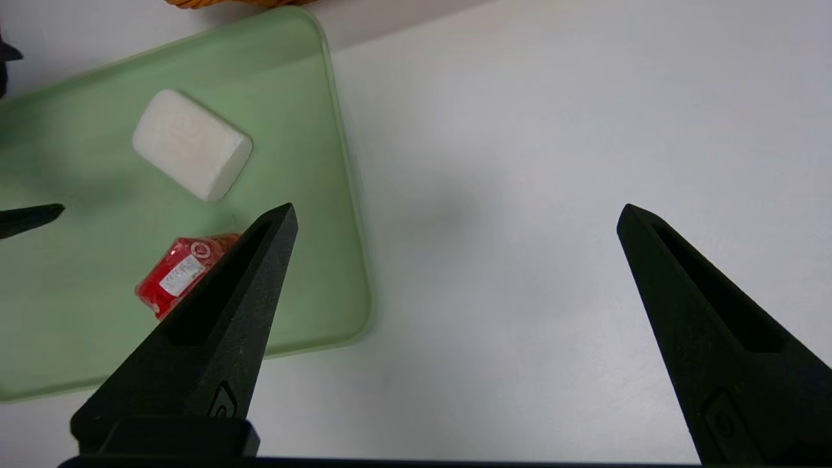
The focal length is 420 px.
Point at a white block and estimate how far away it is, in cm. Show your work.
Location: (189, 143)
Endpoints: (142, 114), (237, 176)
Apparent size = sqrt((237 - 142)**2 + (176 - 114)**2) = 113 px
Actual size ~ 9.0 cm
Depth = focal length * actual size / apparent size = 420 * 9.0 / 113 = 33.5 cm
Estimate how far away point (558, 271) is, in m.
0.296
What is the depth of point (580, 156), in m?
0.297
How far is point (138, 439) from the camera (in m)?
0.054
